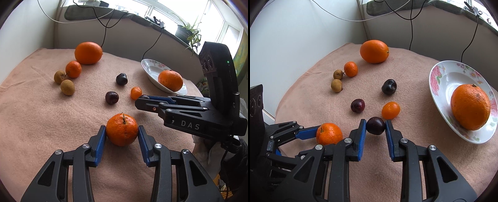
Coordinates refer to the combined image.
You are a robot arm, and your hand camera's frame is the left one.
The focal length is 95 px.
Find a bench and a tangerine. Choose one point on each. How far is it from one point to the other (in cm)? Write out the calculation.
Bench: pixel (46, 116), depth ≈ 11.0 cm
Tangerine: pixel (122, 129), depth ≈ 10.1 cm
Gap across the image ≈ 11.5 cm
Depth gap = 11.0 − 10.1 = 0.9 cm
Total distance = √(gap across the image² + depth gap²) = √(11.5² + 0.9²) = 11.5 cm
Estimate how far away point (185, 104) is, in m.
0.137
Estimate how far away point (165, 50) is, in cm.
45.7
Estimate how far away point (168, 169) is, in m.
0.048
